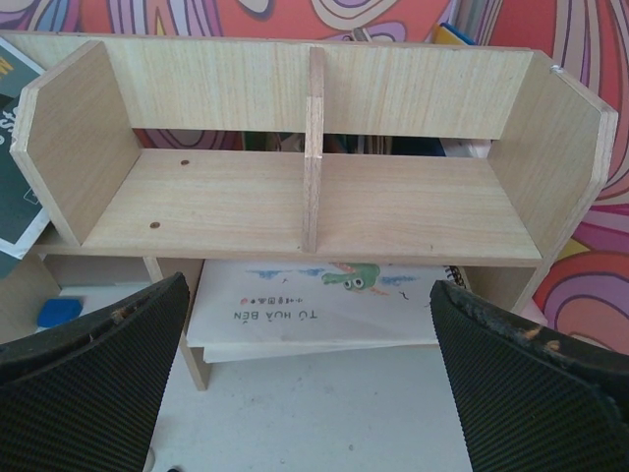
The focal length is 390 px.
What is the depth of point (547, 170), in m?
0.30
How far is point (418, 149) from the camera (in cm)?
50.7
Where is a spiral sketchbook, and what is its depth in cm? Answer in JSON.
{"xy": [257, 310], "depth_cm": 40.2}
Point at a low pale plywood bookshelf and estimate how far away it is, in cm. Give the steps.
Position in the image: (498, 215)
Endpoints: (298, 260), (311, 43)
Apparent span = √((311 − 298)² + (260 − 43)²) = 217 px
Physical span ≈ 18.2 cm
Depth = focal length × physical span ÷ apparent span = 390 × 18.2 ÷ 217 = 32.7 cm
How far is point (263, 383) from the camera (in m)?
0.49
